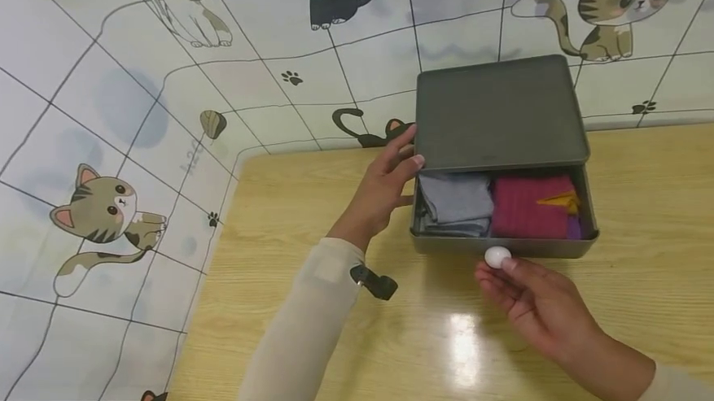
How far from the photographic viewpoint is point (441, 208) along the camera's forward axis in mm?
482

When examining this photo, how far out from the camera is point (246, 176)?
2.670ft

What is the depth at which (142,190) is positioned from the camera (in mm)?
585

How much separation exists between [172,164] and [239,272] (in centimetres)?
24.1

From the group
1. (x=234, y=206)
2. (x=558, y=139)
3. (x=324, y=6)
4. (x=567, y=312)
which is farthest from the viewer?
(x=234, y=206)

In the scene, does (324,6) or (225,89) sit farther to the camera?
(225,89)

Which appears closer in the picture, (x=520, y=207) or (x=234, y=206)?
(x=520, y=207)

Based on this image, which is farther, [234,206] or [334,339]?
[234,206]

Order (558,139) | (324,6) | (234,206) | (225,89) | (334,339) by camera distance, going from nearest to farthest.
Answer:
(334,339) < (558,139) < (324,6) < (225,89) < (234,206)

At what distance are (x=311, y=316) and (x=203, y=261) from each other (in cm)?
38.5

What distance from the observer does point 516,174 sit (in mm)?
471

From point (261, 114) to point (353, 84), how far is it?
204 millimetres

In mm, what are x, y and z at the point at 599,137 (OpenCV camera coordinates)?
(447, -128, 722)

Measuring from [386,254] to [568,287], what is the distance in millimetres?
296

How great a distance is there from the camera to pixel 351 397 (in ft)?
1.788

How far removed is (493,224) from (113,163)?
0.515m

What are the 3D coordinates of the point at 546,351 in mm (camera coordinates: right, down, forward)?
(195, 173, 389)

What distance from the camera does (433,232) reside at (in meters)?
0.492

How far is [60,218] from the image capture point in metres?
0.467

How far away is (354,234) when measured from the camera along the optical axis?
46.5cm

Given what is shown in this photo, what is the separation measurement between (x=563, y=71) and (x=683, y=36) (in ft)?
0.630

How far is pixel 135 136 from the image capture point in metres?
0.575

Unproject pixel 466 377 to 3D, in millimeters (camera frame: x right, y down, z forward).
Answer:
(153, 275, 526)
